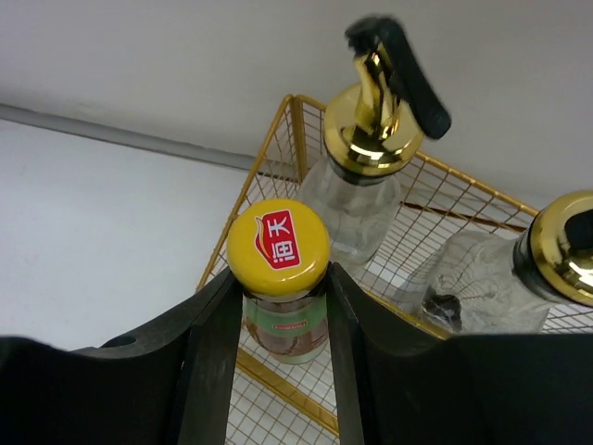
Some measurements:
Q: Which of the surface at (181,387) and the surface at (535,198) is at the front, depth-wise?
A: the surface at (181,387)
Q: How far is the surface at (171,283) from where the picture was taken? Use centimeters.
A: approximately 42.1 cm
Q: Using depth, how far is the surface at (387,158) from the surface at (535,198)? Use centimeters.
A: approximately 36.7 cm
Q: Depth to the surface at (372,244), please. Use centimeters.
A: approximately 20.3 cm
